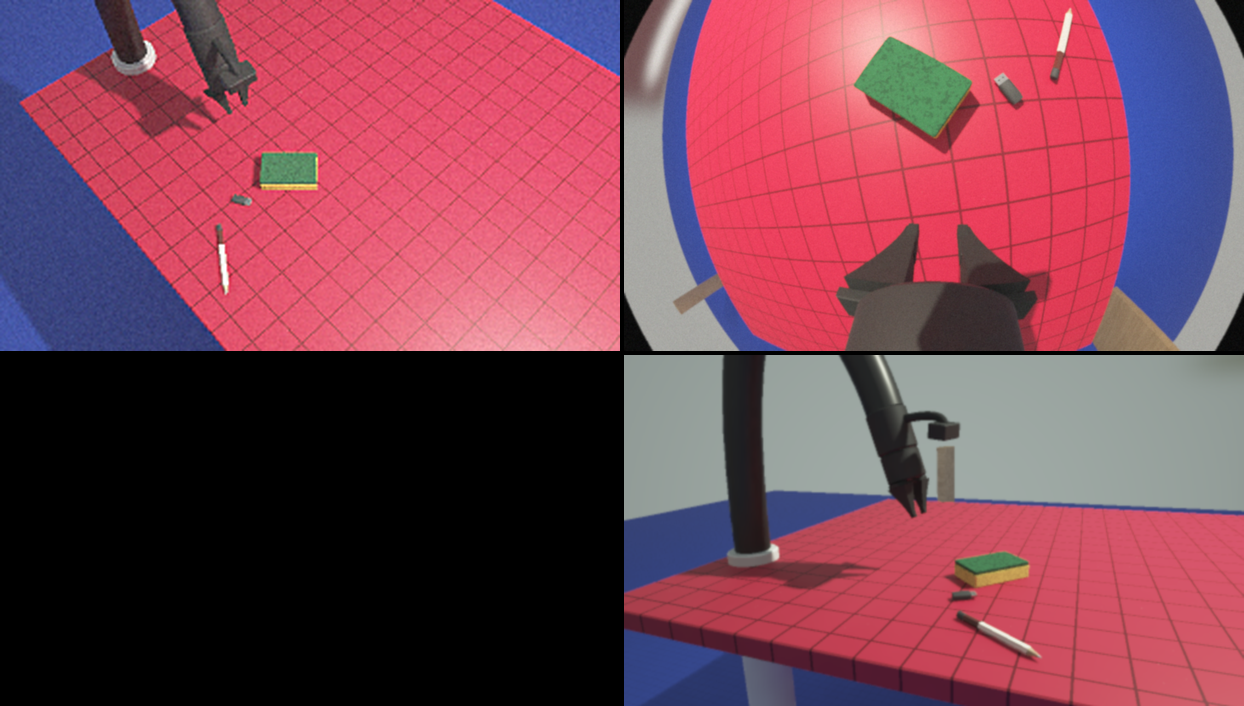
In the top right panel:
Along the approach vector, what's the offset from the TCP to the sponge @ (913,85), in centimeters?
~10.3 centimeters
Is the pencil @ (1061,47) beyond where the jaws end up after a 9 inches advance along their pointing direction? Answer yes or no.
No
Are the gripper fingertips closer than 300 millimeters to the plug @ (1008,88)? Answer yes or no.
Yes
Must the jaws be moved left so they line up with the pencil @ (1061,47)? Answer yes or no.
No
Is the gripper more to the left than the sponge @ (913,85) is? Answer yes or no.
No
